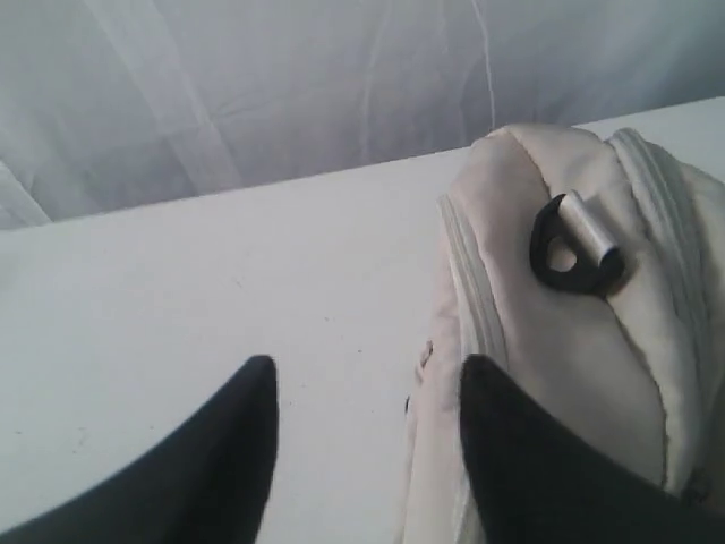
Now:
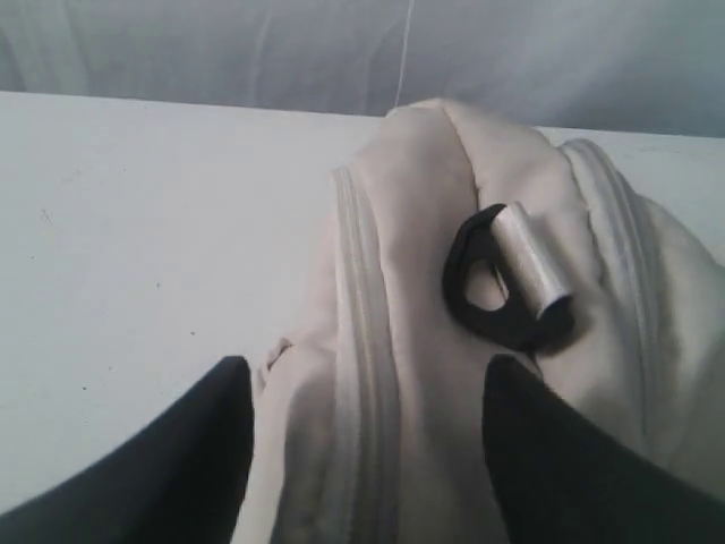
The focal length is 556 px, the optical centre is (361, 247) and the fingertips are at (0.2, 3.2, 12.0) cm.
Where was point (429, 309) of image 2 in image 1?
[521, 278]
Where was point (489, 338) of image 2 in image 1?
[567, 291]
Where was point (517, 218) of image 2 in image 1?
[574, 201]
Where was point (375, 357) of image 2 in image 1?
[484, 313]
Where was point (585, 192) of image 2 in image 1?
[627, 169]
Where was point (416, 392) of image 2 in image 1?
[515, 329]
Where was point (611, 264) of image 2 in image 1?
[651, 219]
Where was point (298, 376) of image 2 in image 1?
[435, 335]
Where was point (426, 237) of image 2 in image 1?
[511, 230]
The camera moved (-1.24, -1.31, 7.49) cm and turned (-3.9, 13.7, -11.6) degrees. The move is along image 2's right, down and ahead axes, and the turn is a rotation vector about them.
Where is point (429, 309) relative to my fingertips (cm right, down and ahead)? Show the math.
In image 1: (521, 278)
Lens distortion: small
Corrected for the turn = (521, 278) rotated by (3.9, -13.7, 11.6) degrees = (379, 257)
Parallax in y = 257 - 309 = -52 px
Pixels from centre = 257 - 247 = 10 px
Depth = (focal length * move down - pixels from centre * move ahead) / parallax = (556 * (-1.31) - 10 * 7.49) / (-52) = (-728.36 - 74.9) / (-52) = -803.26 / (-52) = 15.4 cm
Right of the camera = (x - centre x) * depth / focal length = (429 - 361) * 15.4 / 556 = 1.9 cm
Down from the camera = (y - centre y) * depth / focal length = (309 - 247) * 15.4 / 556 = 1.7 cm
From the fingertips = (right, down, depth) - fingertips = (1.9, 1.7, 15.4) - (0.2, 3.2, 12.0) = (1.7, -1.5, 3.4) cm
Would the fingertips close on that exact spot? no
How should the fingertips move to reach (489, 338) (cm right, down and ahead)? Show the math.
In image 1: (567, 291)
Lens distortion: small
Corrected for the turn = (567, 291) rotated by (3.9, -13.7, 11.6) degrees = (417, 277)
Parallax in x = 417 - 489 = -72 px
Pixels from centre = 417 - 361 = 56 px
Depth = (focal length * move right - pixels from centre * move ahead) / parallax = (556 * (-1.24) - 56 * 7.49) / (-72) = (-689.44 - 419.44) / (-72) = -1108.88 / (-72) = 15.4 cm
Right of the camera = (x - centre x) * depth / focal length = (489 - 361) * 15.4 / 556 = 3.5 cm
Down from the camera = (y - centre y) * depth / focal length = (338 - 247) * 15.4 / 556 = 2.5 cm
From the fingertips = (right, down, depth) - fingertips = (3.5, 2.5, 15.4) - (0.2, 3.2, 12.0) = (3.3, -0.7, 3.4) cm
Would the fingertips close on that exact spot? no
